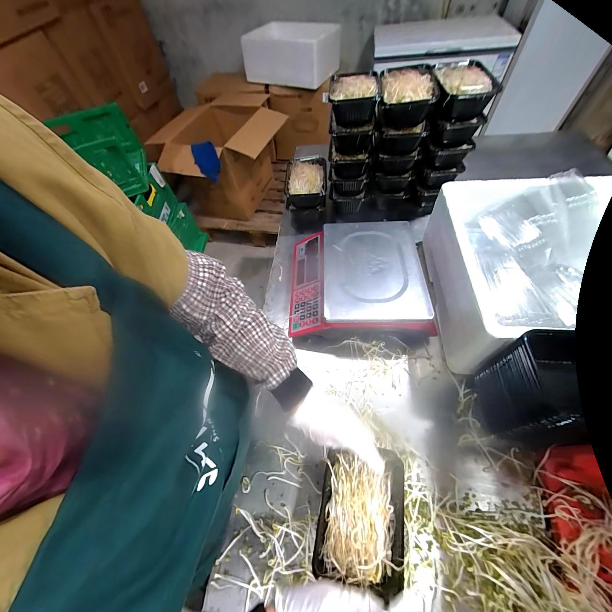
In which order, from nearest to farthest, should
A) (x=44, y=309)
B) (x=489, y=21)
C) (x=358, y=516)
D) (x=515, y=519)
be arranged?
(x=44, y=309) < (x=358, y=516) < (x=515, y=519) < (x=489, y=21)

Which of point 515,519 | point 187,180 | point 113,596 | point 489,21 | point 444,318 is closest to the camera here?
point 113,596

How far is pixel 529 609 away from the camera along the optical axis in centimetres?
36.2

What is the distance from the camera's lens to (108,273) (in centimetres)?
18.5

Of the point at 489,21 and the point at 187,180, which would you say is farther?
the point at 187,180

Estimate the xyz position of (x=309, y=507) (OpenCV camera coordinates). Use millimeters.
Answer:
(6, 350, 450)

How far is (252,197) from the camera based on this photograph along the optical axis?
6.054 ft

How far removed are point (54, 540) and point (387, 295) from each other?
530 mm

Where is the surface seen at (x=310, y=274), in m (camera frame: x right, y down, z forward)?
(0.011, -0.079, 0.654)

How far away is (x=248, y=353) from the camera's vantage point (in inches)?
14.45

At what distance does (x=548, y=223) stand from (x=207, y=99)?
2449 millimetres

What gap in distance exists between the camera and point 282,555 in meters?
0.419

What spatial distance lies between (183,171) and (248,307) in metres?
1.479

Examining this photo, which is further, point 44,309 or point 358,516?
point 358,516

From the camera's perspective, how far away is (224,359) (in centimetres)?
38.5

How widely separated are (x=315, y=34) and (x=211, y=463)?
2438mm

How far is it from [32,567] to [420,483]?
0.501 m

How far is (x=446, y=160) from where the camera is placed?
71.7cm

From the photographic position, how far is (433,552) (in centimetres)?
40.9

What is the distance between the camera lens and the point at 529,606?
1.189 ft

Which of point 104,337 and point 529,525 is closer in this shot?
point 104,337

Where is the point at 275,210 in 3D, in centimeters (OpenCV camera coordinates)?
(-24.3, -75.7, 204.0)

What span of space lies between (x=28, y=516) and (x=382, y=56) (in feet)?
7.243
